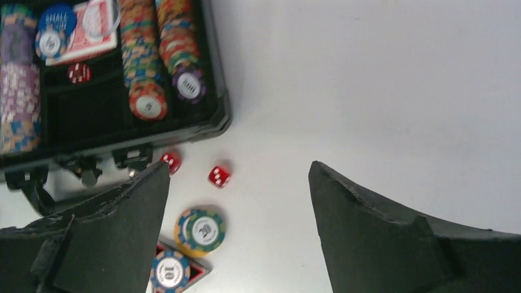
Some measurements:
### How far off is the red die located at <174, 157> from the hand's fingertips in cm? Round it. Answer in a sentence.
It's 17cm.

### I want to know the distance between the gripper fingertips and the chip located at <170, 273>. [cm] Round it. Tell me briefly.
Around 18cm to the chip located at <170, 273>.

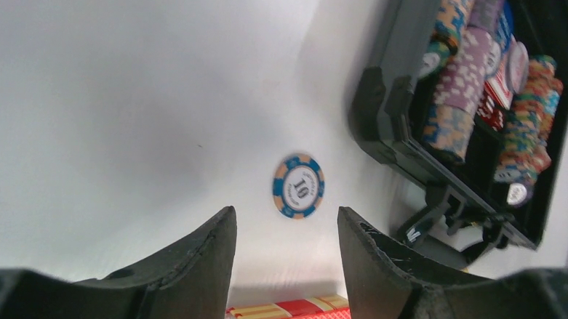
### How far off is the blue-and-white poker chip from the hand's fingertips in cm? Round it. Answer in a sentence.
It's 5cm.

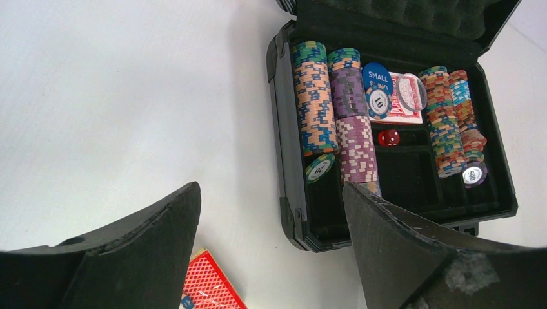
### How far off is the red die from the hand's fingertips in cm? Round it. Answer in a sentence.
It's 22cm.

